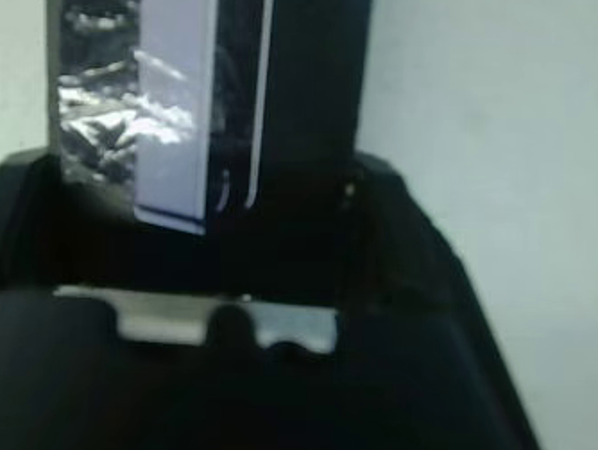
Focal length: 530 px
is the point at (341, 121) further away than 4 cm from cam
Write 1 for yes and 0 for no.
1
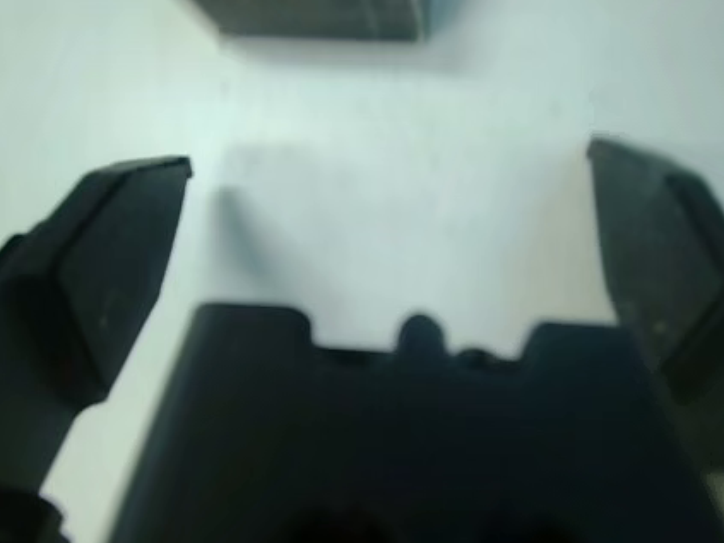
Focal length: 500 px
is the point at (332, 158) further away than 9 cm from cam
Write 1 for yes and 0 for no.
1
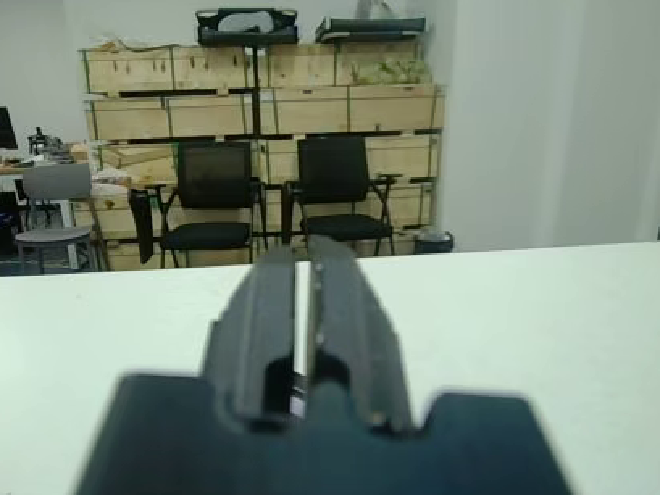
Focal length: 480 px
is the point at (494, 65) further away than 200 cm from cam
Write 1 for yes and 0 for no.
1
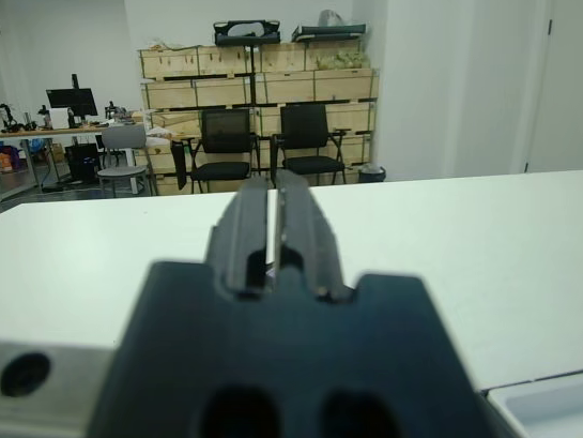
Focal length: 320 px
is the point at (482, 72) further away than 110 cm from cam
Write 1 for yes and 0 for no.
1
